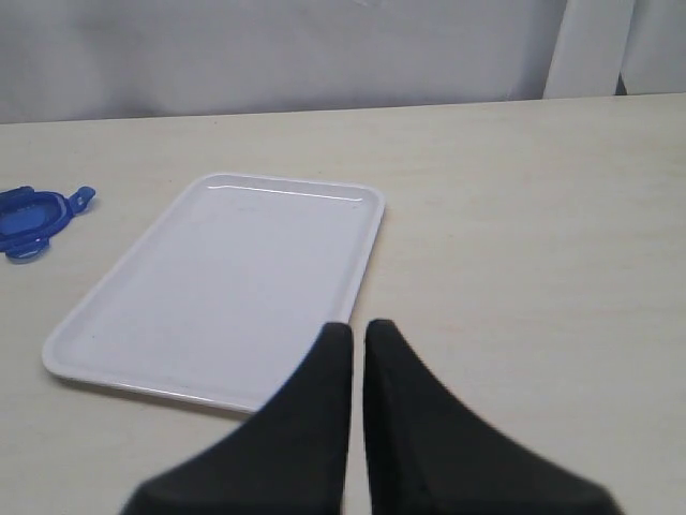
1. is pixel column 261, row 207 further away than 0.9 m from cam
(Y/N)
N.
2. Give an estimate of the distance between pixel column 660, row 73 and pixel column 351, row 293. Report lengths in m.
Around 0.582 m.
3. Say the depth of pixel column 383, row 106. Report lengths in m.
Around 0.722 m.
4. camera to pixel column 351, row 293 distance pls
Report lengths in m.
Around 0.393 m.
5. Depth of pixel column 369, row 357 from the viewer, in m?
Around 0.100 m.
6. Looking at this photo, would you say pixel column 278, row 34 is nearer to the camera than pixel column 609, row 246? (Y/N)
N.
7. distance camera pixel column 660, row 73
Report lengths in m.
Around 0.708 m.
